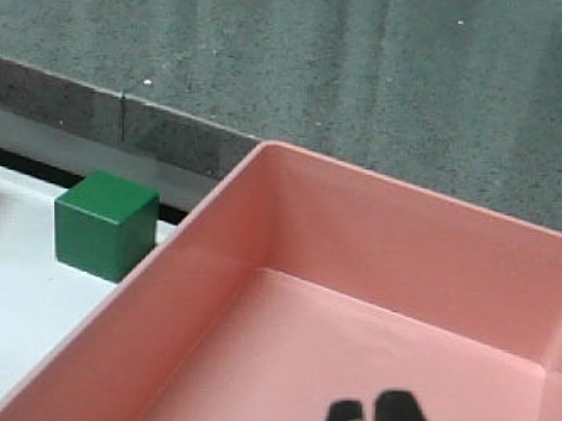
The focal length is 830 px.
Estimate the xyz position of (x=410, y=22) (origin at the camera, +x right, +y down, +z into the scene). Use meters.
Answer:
(0.129, -0.188, 0.834)

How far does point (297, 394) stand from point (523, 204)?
0.202 meters

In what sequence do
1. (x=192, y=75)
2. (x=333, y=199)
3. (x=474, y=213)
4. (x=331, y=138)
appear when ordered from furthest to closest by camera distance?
(x=192, y=75), (x=331, y=138), (x=333, y=199), (x=474, y=213)

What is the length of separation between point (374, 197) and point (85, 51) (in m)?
0.256

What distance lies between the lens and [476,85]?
72.9cm

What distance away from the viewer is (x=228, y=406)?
1.594 feet

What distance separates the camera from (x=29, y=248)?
0.601 metres

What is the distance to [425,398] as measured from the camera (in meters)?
0.516

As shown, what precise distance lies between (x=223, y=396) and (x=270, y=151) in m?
0.164

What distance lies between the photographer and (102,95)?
604mm

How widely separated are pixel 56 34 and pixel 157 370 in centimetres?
30.7

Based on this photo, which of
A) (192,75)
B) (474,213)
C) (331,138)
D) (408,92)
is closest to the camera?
(474,213)

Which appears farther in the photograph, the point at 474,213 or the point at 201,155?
the point at 201,155

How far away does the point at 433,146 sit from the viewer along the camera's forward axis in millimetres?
612

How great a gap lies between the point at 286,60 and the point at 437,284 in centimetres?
24.8

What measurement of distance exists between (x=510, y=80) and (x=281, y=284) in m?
0.314

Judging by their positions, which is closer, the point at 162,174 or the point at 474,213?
the point at 474,213

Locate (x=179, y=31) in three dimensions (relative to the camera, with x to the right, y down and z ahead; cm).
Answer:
(-8.3, -14.8, 71.1)

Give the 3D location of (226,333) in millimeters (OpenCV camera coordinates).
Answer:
(-34, 79, 539)

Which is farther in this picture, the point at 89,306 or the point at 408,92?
the point at 408,92

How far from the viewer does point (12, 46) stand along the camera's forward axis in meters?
0.635

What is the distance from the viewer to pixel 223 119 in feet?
1.945

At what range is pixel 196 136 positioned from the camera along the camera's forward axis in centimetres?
59.4
